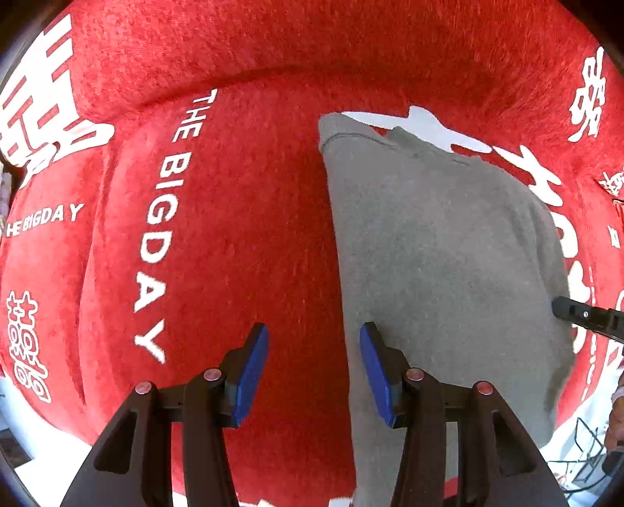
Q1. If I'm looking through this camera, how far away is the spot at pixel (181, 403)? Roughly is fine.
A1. 65 mm

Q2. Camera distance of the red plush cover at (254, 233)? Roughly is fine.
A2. 184 mm

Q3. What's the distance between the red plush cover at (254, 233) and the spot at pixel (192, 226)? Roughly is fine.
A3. 57 mm

